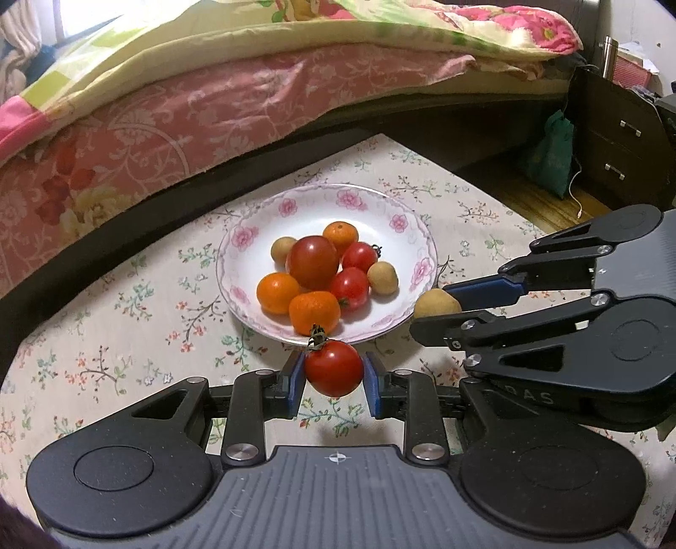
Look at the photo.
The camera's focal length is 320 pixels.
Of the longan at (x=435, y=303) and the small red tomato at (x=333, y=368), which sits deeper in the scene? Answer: The longan
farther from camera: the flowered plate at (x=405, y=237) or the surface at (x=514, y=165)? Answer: The surface at (x=514, y=165)
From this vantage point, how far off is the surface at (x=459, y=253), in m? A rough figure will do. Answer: 0.29 metres
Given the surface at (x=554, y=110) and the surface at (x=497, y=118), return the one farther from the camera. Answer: The surface at (x=554, y=110)
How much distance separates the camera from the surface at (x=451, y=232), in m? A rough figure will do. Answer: 0.31 metres
